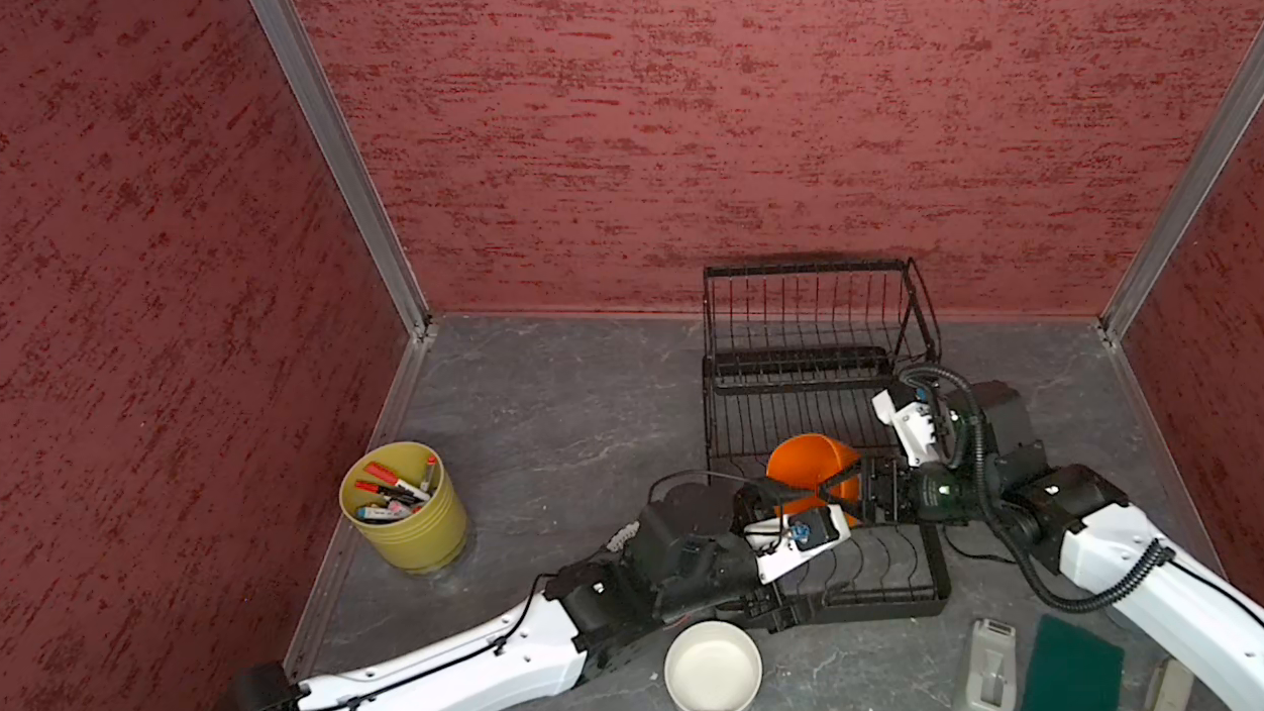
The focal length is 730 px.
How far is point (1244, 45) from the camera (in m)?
0.920
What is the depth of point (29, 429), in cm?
58.1
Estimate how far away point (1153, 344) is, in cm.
118.0
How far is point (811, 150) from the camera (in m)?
1.021
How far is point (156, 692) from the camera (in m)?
0.709
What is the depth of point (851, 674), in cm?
86.5
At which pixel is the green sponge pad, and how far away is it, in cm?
(1071, 693), 85.2 cm
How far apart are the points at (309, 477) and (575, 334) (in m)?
0.440
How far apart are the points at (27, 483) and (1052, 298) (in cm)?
130.7
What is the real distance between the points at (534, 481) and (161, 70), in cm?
61.3
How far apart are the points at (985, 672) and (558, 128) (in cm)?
87.6
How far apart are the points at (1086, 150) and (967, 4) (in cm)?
29.4
